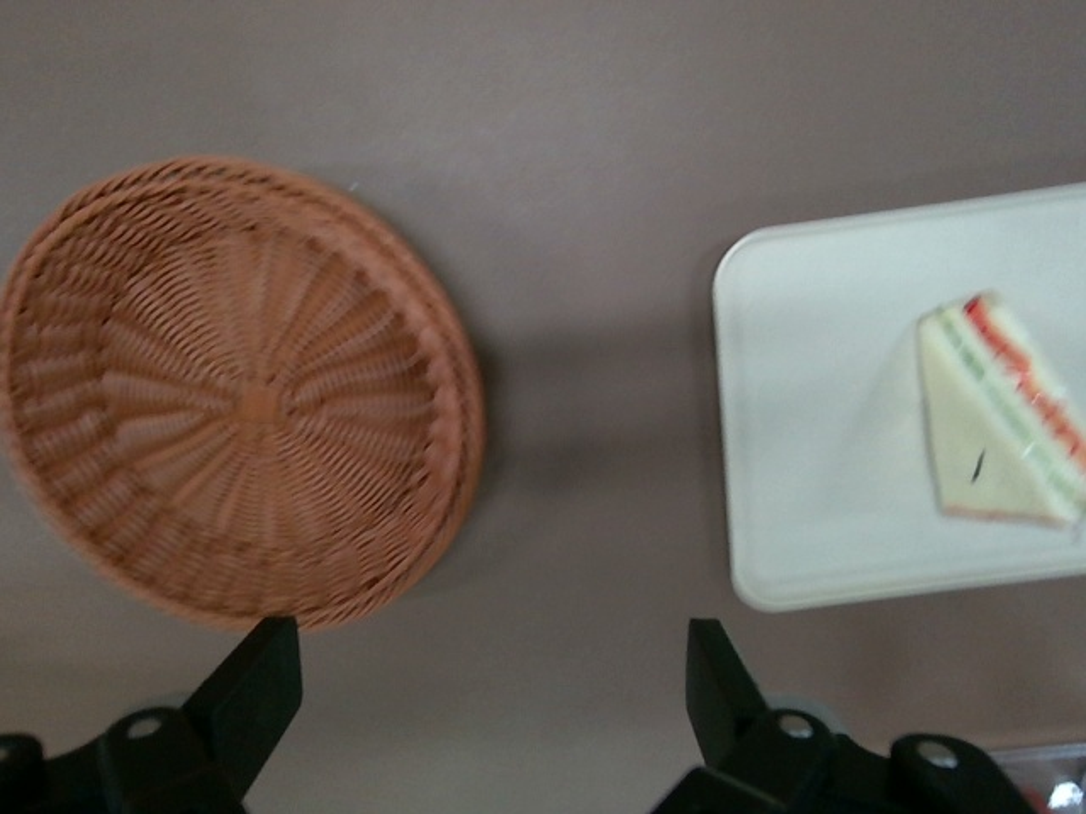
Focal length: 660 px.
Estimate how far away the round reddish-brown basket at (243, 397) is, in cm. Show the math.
Real size ≈ 28.7 cm
Edge pixels: (241, 161), (241, 626)
Apparent size = 626 - 161 = 465 px
Depth = focal length × real size / apparent size = 660 × 28.7 / 465 = 40.7 cm
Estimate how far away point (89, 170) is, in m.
0.402
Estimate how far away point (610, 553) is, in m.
0.474
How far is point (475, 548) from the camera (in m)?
0.472
